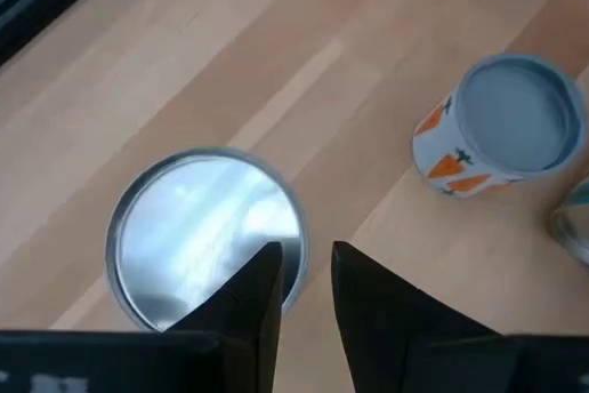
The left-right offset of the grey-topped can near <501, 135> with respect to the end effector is 10.5 centimeters right.
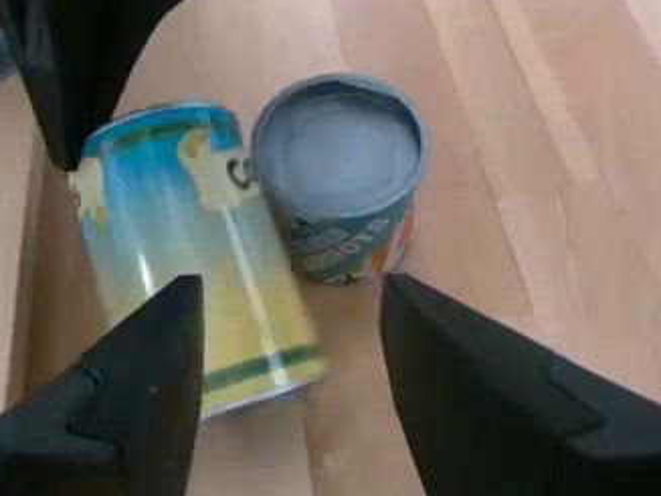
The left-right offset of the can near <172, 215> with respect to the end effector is 3.3 centimeters left.
